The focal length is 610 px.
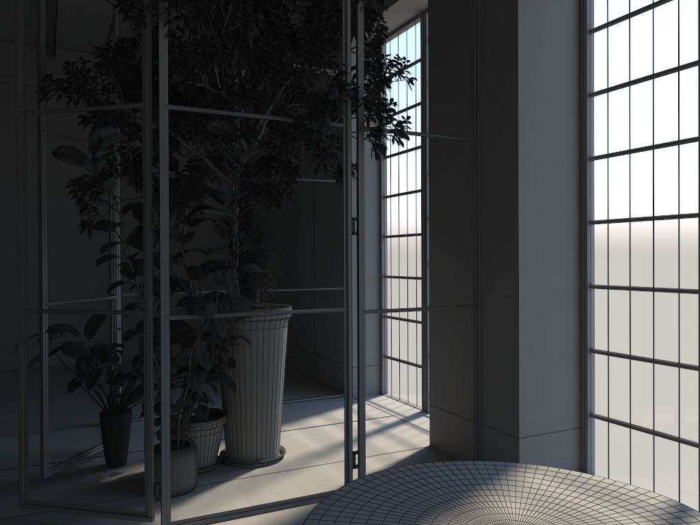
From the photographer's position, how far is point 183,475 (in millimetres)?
3704

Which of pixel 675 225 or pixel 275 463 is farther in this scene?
pixel 275 463

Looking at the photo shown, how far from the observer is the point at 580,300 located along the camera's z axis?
4.03m

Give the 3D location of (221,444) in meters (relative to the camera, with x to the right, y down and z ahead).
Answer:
(-1.00, 1.42, 4.72)

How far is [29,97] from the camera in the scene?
8093 millimetres

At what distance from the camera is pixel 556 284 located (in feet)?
12.9

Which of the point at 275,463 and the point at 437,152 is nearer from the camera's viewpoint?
the point at 275,463

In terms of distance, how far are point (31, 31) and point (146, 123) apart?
5.76 metres

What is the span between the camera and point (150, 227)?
3.18 metres

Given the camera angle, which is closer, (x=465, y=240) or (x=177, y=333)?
(x=177, y=333)

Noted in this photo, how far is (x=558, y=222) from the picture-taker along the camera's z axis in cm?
394

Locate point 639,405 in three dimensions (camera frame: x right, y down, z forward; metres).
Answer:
(1.76, 0.86, 3.68)

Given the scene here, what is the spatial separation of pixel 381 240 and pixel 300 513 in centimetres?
347

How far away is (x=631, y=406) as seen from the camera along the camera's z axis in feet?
12.2

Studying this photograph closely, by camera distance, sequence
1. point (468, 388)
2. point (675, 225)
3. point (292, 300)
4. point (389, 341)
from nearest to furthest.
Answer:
point (675, 225) → point (468, 388) → point (389, 341) → point (292, 300)

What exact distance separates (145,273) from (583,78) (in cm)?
302

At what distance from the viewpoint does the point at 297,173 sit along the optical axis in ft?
12.6

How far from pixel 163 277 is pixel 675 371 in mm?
2905

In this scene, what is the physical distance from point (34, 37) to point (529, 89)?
682 cm

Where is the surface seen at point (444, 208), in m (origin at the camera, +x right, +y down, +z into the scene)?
(0.70, -0.40, 4.49)

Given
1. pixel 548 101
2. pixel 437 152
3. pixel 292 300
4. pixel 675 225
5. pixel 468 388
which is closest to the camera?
pixel 675 225

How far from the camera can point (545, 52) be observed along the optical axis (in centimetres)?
389

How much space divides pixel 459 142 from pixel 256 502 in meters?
2.74
